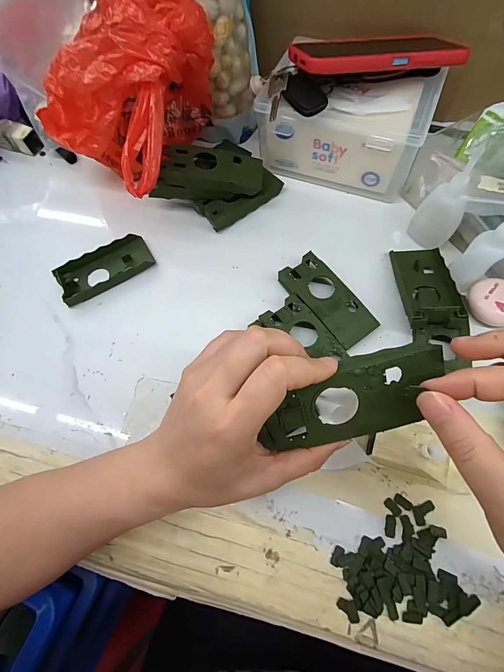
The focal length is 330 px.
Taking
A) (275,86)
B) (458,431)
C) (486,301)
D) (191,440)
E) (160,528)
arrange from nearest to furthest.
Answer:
(458,431) → (191,440) → (160,528) → (486,301) → (275,86)

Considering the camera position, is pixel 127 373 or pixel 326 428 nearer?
pixel 326 428

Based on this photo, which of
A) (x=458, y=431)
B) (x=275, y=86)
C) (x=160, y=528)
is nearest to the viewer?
(x=458, y=431)

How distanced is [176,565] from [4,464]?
0.183 metres

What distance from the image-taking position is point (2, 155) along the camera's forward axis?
45.5 cm

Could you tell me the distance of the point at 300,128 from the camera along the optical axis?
349 mm

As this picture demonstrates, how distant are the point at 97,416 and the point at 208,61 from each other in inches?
14.73

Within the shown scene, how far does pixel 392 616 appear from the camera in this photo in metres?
0.238

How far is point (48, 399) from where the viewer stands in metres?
0.318

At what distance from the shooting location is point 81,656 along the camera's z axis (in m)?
0.362

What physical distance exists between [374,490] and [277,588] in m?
0.107

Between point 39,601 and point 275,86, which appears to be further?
point 275,86

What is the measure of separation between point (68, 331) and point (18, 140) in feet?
0.996

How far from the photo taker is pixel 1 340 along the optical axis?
34.9 centimetres

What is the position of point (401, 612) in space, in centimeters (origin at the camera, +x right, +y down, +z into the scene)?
(10.9, 20.2, 23.9)

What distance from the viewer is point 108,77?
0.990 feet

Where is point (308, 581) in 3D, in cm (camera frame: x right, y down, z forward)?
(4.3, 18.8, 25.0)

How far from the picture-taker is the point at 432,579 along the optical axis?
0.800 feet

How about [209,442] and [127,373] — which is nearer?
[209,442]

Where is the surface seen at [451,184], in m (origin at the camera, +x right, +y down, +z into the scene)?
(0.185, -0.140, 0.303)

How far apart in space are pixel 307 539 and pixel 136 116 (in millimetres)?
394

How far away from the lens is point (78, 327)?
35.2 centimetres

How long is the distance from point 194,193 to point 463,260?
0.951 ft
